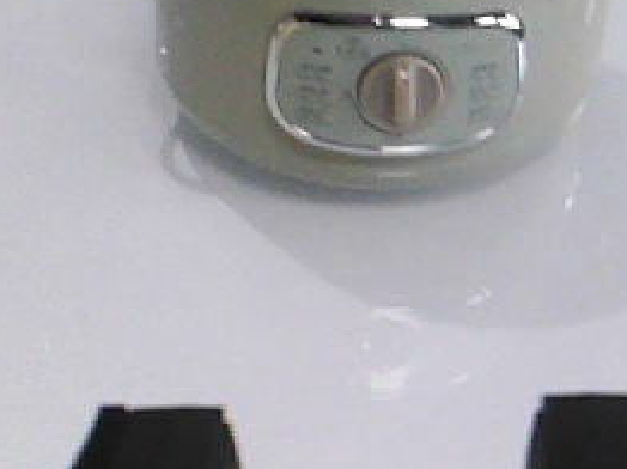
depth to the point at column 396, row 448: 0.490 metres
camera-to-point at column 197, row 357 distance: 0.529 metres
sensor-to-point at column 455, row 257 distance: 0.579 metres
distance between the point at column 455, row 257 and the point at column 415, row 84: 0.096 metres
